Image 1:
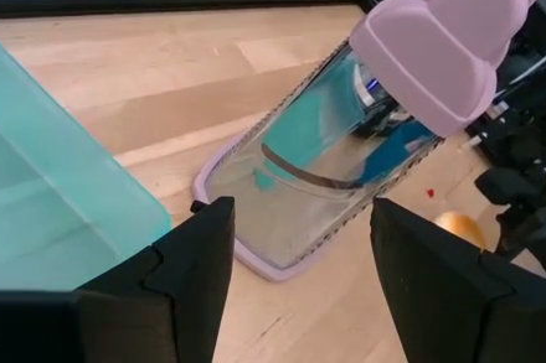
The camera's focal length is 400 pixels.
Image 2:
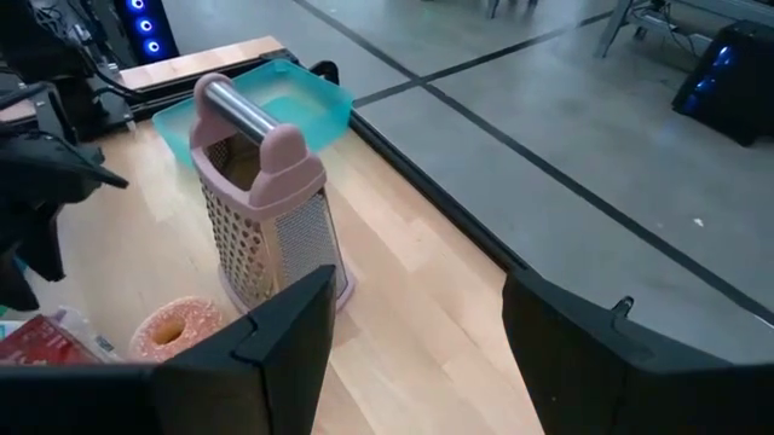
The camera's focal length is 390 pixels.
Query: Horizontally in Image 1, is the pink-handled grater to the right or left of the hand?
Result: Right
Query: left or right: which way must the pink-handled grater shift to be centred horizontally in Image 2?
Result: Right
